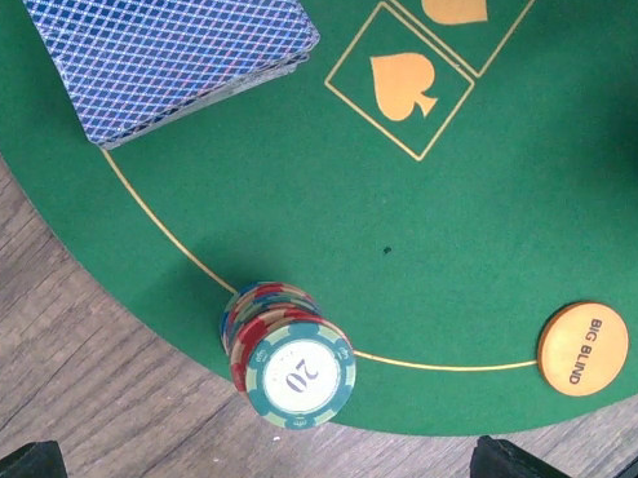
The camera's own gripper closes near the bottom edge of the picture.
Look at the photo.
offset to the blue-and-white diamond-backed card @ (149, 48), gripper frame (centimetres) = left: 4.1, up: 7.3, forward: 12.0
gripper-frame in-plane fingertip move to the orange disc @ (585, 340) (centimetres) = right: 16.1, down: 6.0
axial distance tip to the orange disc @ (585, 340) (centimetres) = 14.7
